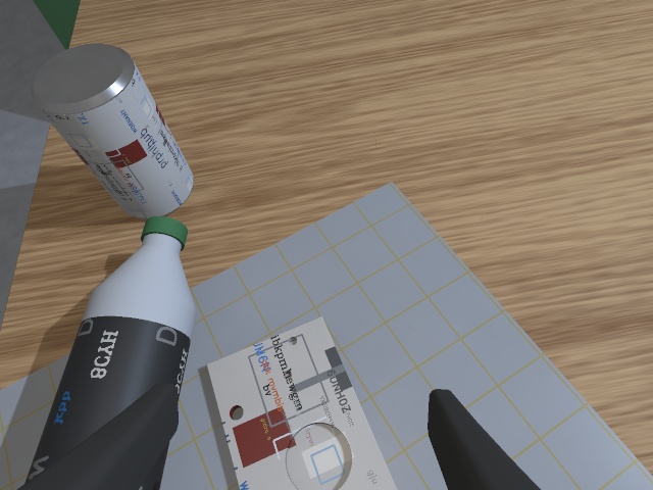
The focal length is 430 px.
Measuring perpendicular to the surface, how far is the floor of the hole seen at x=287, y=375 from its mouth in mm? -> 3
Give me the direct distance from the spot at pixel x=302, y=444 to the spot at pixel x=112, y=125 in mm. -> 233
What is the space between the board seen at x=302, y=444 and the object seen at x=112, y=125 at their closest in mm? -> 137
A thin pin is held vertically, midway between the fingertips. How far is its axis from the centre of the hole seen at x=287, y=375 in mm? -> 53
